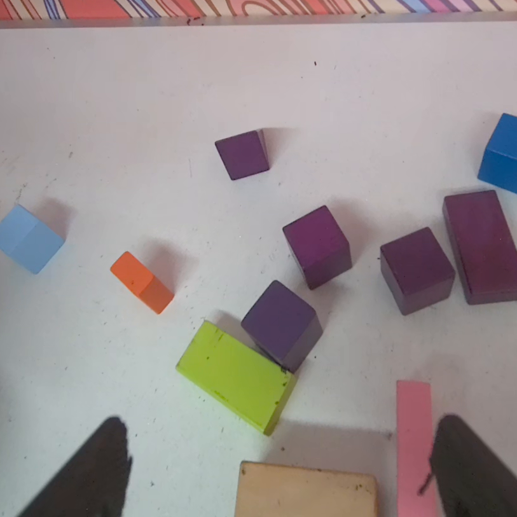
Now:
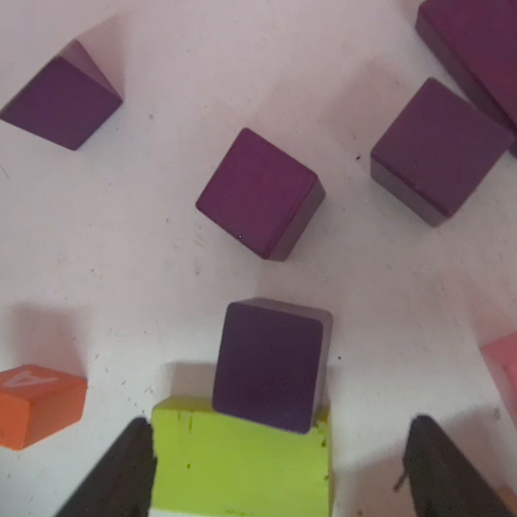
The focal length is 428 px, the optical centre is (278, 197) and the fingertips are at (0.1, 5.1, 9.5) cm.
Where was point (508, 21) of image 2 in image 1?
[487, 225]
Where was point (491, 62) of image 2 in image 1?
[469, 241]
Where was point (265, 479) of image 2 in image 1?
[244, 385]
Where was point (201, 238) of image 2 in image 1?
[273, 256]
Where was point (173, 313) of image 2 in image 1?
[237, 286]
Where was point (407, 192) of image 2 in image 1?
[392, 279]
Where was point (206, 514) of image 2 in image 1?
[203, 388]
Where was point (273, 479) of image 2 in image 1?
[248, 387]
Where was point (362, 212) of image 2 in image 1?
[367, 287]
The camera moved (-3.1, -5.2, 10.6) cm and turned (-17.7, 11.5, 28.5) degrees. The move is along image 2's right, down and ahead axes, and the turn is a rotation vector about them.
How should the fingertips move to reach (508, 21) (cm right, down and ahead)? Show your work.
Same point in image 1: (487, 225)
Lens distortion: small
With the camera's turn undone = (487, 225) rotated by (17.7, -11.5, -28.5) degrees = (357, 16)
Disparity in x = 357 - 508 = -151 px
Pixels from centre = 357 - 278 = 79 px
Depth = (focal length * move right - pixels from centre * move ahead) / disparity = (428 * (-3.1) - 79 * 10.6) / (-151) = (-1326.8 - 837.4) / (-151) = -2164.2 / (-151) = 14.3 cm
Right of the camera ≈ 7.7 cm
Down from the camera ≈ -5.6 cm
From the fingertips = (right, down, depth) - fingertips = (7.7, -5.6, 14.3) - (0.1, 5.1, 9.5) = (7.6, -10.7, 4.8) cm
Between the fingers? no
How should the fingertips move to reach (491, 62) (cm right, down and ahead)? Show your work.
Same point in image 1: (469, 241)
Lens distortion: small
With the camera's turn undone = (469, 241) rotated by (17.7, -11.5, -28.5) degrees = (348, 39)
Disparity in x = 348 - 491 = -143 px
Pixels from centre = 348 - 278 = 70 px
Depth = (focal length * move right - pixels from centre * move ahead) / disparity = (428 * (-3.1) - 70 * 10.6) / (-143) = (-1326.8 - 742) / (-143) = -2068.8 / (-143) = 14.5 cm
Right of the camera ≈ 7.3 cm
Down from the camera ≈ -4.3 cm
From the fingertips = (right, down, depth) - fingertips = (7.3, -4.3, 14.5) - (0.1, 5.1, 9.5) = (7.2, -9.4, 5.0) cm
Between the fingers? no
